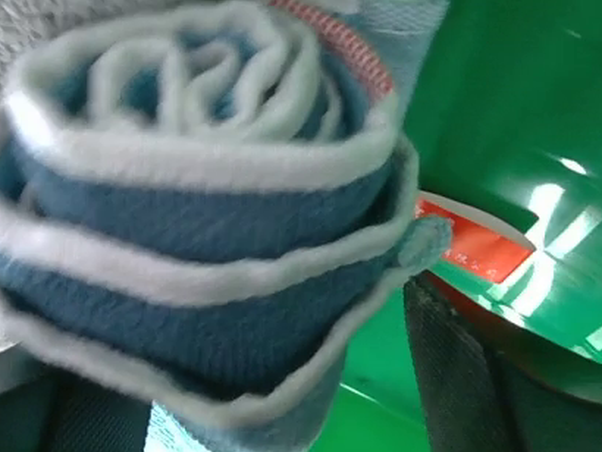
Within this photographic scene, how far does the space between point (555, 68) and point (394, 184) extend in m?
0.047

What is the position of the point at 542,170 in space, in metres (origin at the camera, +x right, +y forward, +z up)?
(0.053, 0.125, 0.012)

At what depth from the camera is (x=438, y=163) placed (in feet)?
0.437

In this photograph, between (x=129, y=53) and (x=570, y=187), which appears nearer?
(x=129, y=53)

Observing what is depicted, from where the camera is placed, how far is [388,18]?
9.3cm

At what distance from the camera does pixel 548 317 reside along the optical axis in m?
0.157

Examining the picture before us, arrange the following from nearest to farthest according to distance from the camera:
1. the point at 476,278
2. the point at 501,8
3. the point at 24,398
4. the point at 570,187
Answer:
the point at 24,398 → the point at 501,8 → the point at 570,187 → the point at 476,278

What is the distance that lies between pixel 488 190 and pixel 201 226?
0.083 metres

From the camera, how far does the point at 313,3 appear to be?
88 millimetres

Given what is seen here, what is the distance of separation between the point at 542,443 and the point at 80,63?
0.078m

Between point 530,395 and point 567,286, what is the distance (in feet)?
0.264

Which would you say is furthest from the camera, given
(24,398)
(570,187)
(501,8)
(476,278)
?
(476,278)

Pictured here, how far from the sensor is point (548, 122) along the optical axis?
11.6cm

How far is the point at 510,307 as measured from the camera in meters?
0.159

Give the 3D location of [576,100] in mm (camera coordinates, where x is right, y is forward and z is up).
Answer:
(54, 111, 25)

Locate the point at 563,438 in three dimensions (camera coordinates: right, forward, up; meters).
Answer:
(0.030, 0.066, -0.024)

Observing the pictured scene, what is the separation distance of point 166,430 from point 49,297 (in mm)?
82

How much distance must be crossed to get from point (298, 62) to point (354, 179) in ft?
0.060

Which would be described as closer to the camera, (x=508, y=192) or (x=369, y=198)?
(x=369, y=198)

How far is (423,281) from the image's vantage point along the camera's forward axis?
0.444 ft

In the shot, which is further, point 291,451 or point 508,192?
point 508,192

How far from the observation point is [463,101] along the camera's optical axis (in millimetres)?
120

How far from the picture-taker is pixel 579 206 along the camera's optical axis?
128 mm
